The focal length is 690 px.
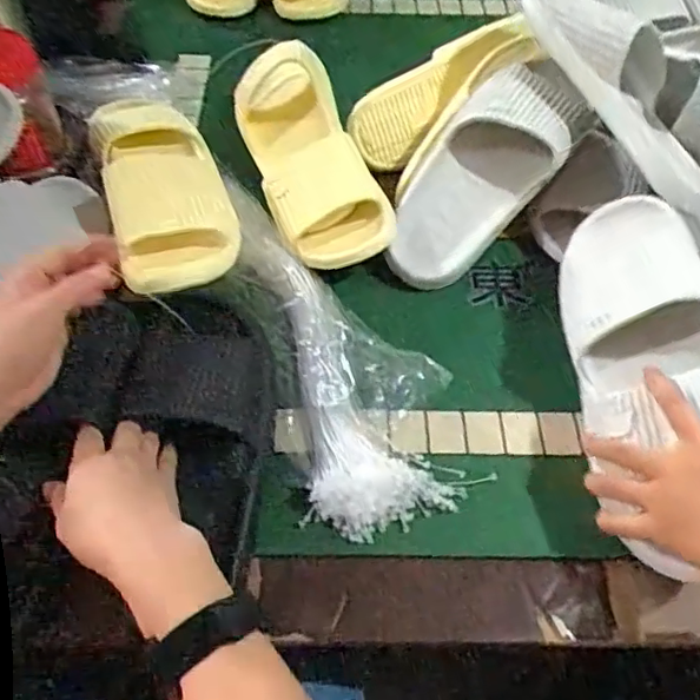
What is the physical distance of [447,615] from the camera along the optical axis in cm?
48.5

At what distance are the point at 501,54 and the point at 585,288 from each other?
285 millimetres

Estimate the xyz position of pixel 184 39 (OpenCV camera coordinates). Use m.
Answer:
(-0.244, -0.458, 1.017)

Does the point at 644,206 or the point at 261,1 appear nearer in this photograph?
the point at 644,206

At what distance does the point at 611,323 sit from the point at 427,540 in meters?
0.213

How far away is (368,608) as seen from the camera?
0.488m

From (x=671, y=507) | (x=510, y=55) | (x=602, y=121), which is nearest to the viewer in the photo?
(x=671, y=507)

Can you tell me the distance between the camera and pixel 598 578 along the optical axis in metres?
0.493

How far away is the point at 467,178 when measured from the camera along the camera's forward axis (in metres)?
0.642

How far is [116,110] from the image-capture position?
0.734 metres

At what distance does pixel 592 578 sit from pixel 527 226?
337 millimetres

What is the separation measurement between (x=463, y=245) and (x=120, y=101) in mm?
411

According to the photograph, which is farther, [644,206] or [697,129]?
[697,129]

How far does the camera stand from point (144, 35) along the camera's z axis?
103.4 centimetres

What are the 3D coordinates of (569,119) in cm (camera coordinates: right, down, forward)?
(19.7, -20.7, 62.0)

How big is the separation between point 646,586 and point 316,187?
16.49 inches

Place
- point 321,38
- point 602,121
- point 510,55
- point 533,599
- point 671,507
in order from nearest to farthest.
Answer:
1. point 671,507
2. point 533,599
3. point 602,121
4. point 510,55
5. point 321,38

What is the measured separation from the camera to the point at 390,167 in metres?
0.727

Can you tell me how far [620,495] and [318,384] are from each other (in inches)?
9.28

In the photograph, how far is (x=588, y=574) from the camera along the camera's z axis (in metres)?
0.494

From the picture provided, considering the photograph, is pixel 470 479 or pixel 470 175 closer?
pixel 470 479

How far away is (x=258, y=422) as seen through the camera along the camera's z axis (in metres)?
0.546

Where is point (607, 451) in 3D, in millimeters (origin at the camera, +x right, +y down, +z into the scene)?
(184, 73, 494)
